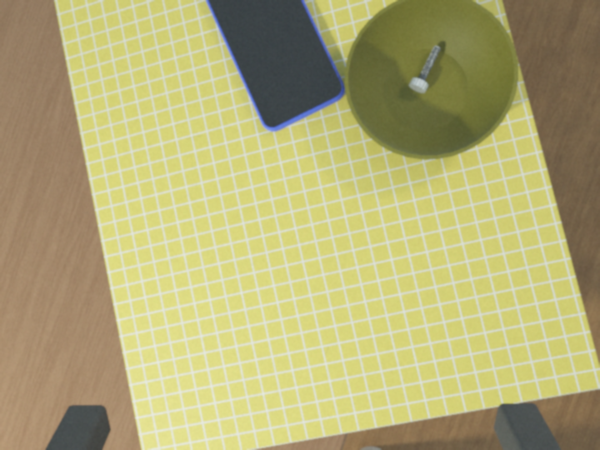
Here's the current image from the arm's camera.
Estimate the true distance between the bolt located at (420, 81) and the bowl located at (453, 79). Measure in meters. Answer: Somewhere around 0.031 m.
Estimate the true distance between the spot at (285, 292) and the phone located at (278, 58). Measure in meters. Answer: Somewhere around 0.198 m.
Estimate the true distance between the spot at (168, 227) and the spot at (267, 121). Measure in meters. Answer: Somewhere around 0.128 m.
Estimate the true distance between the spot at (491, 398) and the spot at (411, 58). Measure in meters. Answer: Somewhere around 0.281 m.
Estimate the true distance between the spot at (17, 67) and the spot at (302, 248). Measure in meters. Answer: Somewhere around 0.322 m.
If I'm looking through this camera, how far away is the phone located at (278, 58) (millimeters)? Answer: Depth: 429 mm.
